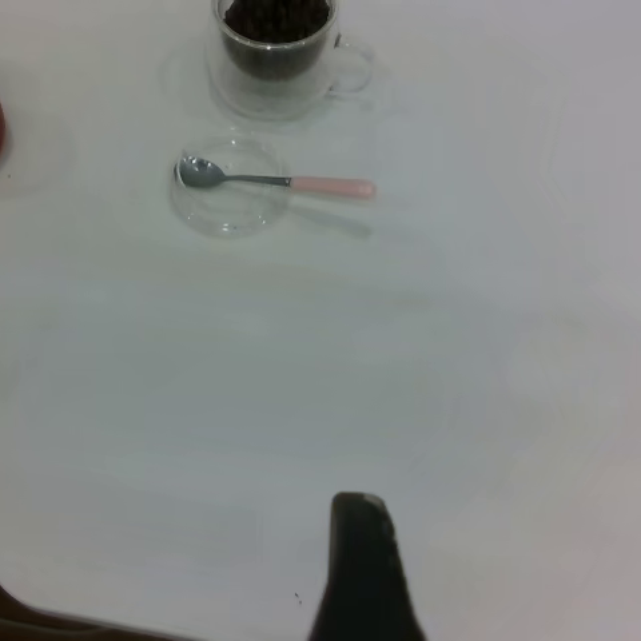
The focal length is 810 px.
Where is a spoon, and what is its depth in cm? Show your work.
Location: (200, 174)
Edges: (178, 169), (371, 197)
Size in the image = √((371 - 178)² + (197 - 169)²) = 195 px
True size ≈ 13.7 cm
Distance from the camera = focal length × true size / size in the image = 810 × 13.7 / 195 = 56.9 cm
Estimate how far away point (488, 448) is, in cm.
48.3
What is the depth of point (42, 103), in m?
0.609
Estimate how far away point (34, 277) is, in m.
0.540
